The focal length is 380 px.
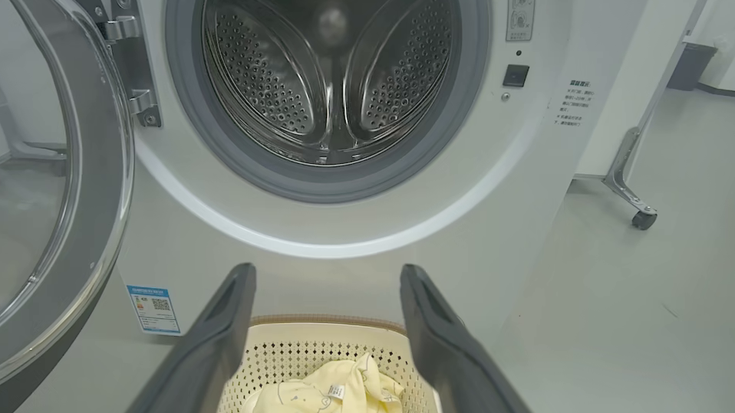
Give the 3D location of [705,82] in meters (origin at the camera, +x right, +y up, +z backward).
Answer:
(2.469, 0.911, -2.938)

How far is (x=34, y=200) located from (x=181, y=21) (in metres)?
0.213

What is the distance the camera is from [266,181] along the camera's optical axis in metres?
0.457

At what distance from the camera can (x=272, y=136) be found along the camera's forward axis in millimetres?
458

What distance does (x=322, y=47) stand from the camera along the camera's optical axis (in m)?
0.428

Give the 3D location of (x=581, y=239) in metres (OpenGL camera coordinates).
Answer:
(0.549, -0.086, -1.024)

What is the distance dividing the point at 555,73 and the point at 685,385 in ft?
2.055

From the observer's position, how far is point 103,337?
0.595m

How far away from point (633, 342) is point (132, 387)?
2.878 ft

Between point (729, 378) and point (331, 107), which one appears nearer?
point (331, 107)

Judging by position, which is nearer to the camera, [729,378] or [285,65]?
[285,65]

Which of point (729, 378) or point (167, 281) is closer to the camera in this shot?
point (167, 281)

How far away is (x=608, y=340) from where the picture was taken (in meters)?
0.731

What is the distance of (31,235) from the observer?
0.269 meters

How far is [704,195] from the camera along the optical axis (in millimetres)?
1325

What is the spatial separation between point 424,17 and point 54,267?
0.412 meters

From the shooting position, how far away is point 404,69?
42.9cm

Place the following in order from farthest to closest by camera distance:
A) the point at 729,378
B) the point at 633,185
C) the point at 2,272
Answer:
the point at 633,185 > the point at 729,378 > the point at 2,272

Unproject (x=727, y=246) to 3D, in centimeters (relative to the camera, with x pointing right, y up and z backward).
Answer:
(96.1, -10.7, -106.5)

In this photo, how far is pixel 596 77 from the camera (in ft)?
1.273

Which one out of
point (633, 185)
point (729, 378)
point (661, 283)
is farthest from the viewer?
point (633, 185)

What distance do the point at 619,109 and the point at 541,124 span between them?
2.874 feet

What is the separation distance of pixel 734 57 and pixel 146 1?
12.287ft
